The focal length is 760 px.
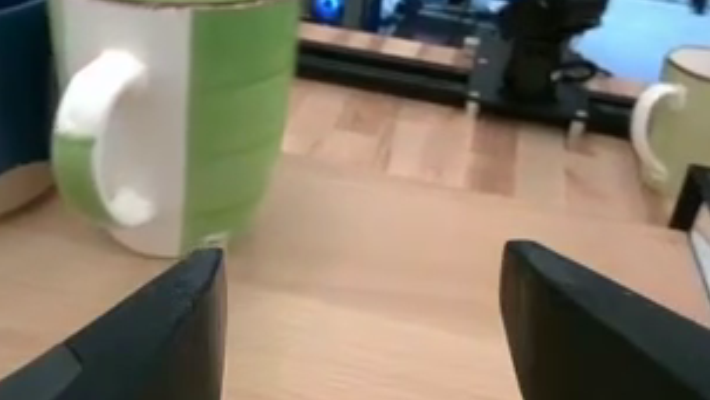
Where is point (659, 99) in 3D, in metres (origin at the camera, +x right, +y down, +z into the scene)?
(0.261, -0.088, 0.675)

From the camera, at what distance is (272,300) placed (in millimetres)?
283

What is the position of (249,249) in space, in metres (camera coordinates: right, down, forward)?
(-0.043, 0.020, 0.307)

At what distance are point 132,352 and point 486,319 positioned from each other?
0.761ft

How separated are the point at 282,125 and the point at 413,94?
0.570 meters

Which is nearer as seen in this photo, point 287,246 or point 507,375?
point 507,375

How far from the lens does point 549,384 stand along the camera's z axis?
0.094 meters

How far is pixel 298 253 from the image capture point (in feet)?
1.028

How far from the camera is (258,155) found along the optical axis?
275 millimetres

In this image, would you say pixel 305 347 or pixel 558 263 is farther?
pixel 305 347

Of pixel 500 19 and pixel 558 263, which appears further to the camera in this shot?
pixel 500 19

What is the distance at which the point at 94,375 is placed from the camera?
0.220 ft

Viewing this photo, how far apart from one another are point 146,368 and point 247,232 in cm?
25.0

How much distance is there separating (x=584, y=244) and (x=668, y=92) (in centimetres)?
37.1

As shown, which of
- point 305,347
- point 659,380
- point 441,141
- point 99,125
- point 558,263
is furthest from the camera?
point 441,141

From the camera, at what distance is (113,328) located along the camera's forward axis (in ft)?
0.253

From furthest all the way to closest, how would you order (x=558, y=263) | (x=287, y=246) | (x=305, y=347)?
(x=287, y=246) > (x=305, y=347) > (x=558, y=263)

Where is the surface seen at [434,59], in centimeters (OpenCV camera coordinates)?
(9.1, -16.6, 89.5)

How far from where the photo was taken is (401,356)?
0.875 feet

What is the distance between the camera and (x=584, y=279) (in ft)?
0.310

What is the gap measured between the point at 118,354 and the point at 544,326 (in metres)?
0.050

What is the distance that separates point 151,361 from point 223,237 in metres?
0.225

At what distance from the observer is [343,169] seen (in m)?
0.371
